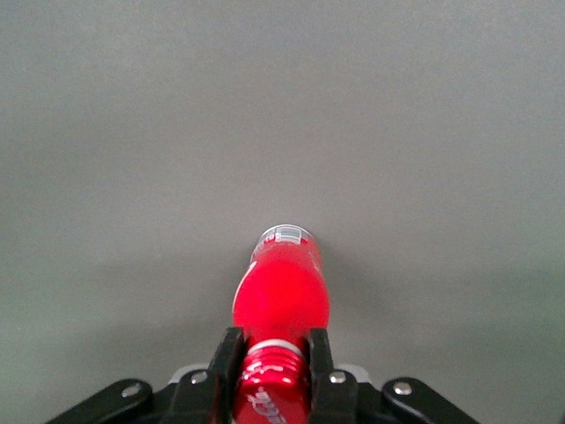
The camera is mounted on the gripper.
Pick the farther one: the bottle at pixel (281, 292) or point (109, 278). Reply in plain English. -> Of the bottle at pixel (281, 292) and point (109, 278), the more remote from the camera is point (109, 278).
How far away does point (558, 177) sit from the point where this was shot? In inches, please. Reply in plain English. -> Seen from the camera, point (558, 177) lies at a depth of 11.6 inches.
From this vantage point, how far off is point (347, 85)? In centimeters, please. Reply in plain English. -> Along the camera's viewing axis, point (347, 85) is 28.7 centimeters out.
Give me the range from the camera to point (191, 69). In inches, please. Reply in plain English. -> The z-distance from the camera to point (191, 69) is 11.3 inches.
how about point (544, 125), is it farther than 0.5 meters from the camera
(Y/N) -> N
